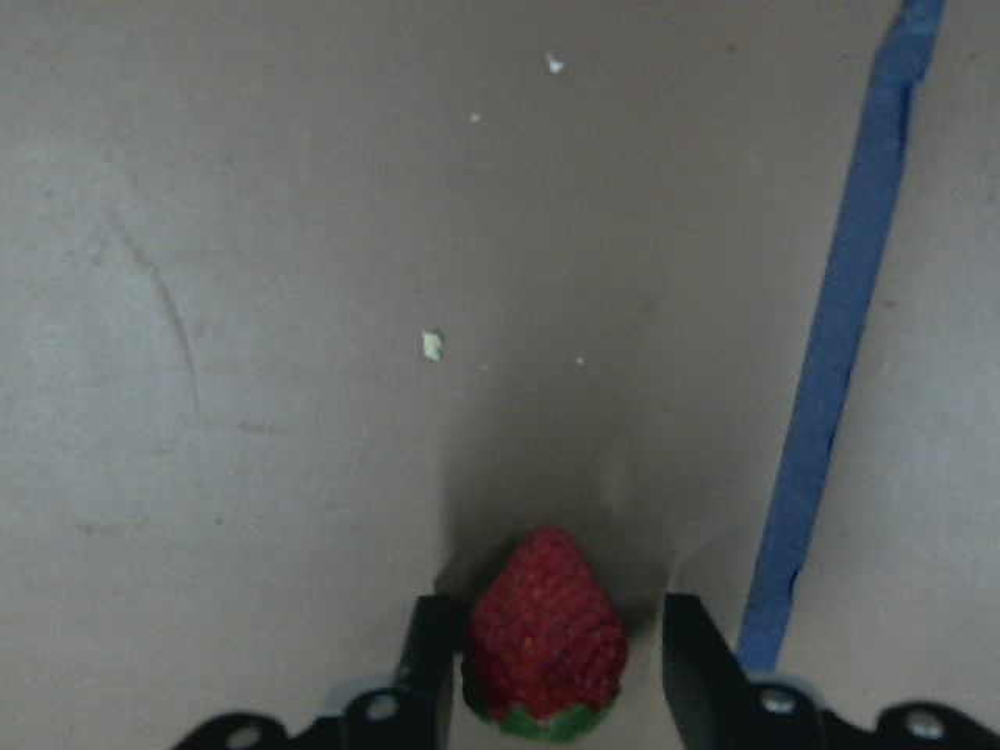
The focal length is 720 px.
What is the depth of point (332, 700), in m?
0.156
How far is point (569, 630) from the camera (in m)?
0.130
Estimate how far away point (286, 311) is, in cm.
13.5
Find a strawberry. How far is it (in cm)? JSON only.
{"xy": [547, 652], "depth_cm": 12.8}
